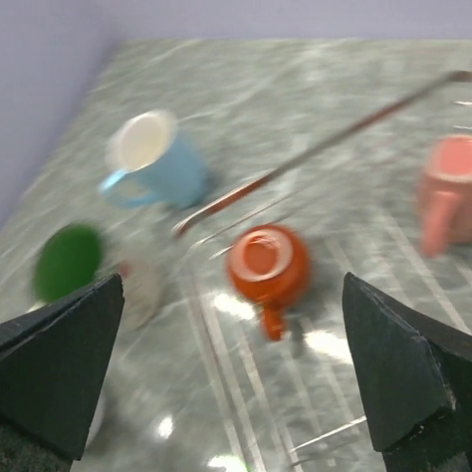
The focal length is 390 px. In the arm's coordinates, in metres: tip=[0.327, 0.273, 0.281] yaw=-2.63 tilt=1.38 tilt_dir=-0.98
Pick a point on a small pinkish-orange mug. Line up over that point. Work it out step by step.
Small pinkish-orange mug: at (458, 203)
Going straight down, the gripper lands at: (349, 381)
Error right in the image ≈ 0.114 m
Error up in the image ≈ 0.111 m
Image right, in the arm's axes = (cos(yaw), sin(yaw)) = (cos(-2.63), sin(-2.63)) = (-0.872, -0.490)
Image up, in the arm's axes = (-sin(yaw), cos(yaw)) = (0.490, -0.872)
Move = error right * image right + error up * image up = 0.114 * (-0.872, -0.490) + 0.111 * (0.490, -0.872) = (-0.045, -0.153) m
Goal = tip + move = (0.327, 0.273) + (-0.045, -0.153) = (0.282, 0.120) m
Distance to move = sqrt((-0.045)^2 + (-0.153)^2) = 0.159 m
Lined up before moving (within 0.02 m)? 0.159 >= 0.02, so no
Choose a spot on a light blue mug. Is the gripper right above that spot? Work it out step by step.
Light blue mug: at (154, 136)
Going straight down, the gripper lands at: (349, 381)
Error right in the image ≈ -0.184 m
Error up in the image ≈ 0.280 m
Image right, in the arm's axes = (cos(yaw), sin(yaw)) = (cos(-2.63), sin(-2.63)) = (-0.872, -0.490)
Image up, in the arm's axes = (-sin(yaw), cos(yaw)) = (0.490, -0.872)
Move = error right * image right + error up * image up = -0.184 * (-0.872, -0.490) + 0.280 * (0.490, -0.872) = (0.298, -0.154) m
Goal = tip + move = (0.327, 0.273) + (0.298, -0.154) = (0.625, 0.119) m
Distance to move = sqrt(0.298^2 + (-0.154)^2) = 0.335 m
Lined up (within 0.02 m)? 0.335 >= 0.02, so no
